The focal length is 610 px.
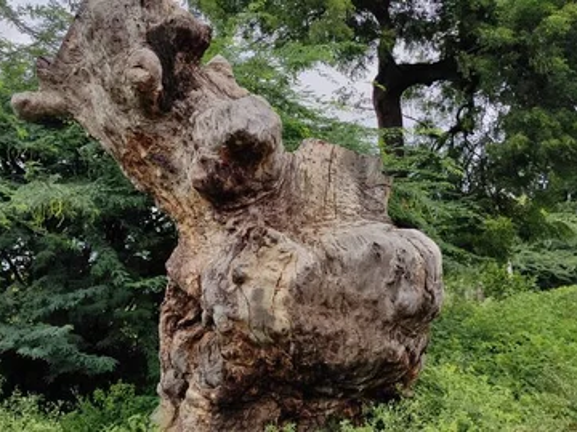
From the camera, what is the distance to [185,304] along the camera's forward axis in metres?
4.39

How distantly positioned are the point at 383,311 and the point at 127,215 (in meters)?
3.21

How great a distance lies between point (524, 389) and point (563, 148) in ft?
11.1

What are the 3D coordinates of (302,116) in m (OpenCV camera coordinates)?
(0.15, -1.12, 6.83)

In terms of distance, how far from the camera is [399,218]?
6844 mm

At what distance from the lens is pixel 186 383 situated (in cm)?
427

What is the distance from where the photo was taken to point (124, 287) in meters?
5.79

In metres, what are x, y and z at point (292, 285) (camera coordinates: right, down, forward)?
(0.02, 0.42, 3.69)

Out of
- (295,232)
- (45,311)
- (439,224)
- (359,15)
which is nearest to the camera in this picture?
(295,232)

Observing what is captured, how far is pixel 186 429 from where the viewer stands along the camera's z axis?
4.06 m

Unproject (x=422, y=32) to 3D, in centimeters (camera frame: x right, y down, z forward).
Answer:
(217, -298, 1000)

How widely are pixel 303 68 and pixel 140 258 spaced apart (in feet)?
9.35

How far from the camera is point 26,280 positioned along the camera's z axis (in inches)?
243

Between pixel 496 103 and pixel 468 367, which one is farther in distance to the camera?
pixel 496 103

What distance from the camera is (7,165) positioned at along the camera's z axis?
6.35 metres

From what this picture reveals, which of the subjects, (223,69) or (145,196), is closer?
(223,69)

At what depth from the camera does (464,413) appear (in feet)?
13.6

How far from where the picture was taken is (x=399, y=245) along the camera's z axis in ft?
13.6

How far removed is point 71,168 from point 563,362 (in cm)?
538

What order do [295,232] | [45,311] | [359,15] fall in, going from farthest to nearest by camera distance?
[359,15] > [45,311] > [295,232]

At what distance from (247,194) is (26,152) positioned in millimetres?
3433

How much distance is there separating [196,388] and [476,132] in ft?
22.8

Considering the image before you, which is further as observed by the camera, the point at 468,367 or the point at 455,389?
the point at 468,367
